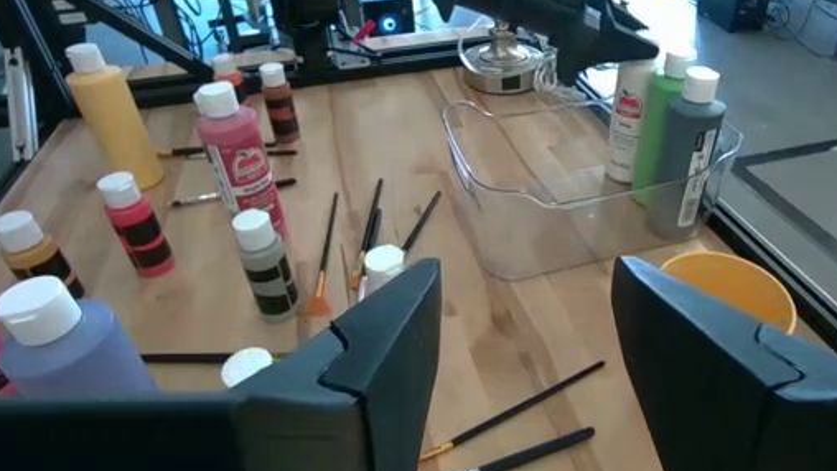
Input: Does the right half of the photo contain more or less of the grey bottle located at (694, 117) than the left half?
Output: more
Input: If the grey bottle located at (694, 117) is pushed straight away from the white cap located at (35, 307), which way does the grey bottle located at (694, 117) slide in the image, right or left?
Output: right
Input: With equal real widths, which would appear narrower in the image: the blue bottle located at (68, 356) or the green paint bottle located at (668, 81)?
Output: the green paint bottle
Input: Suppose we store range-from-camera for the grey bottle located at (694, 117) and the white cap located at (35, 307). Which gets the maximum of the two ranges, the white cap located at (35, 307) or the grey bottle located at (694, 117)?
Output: the grey bottle
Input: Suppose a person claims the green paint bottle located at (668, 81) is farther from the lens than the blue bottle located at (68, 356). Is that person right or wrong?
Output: right
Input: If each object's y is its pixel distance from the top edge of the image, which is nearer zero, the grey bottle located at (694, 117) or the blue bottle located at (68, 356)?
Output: the grey bottle
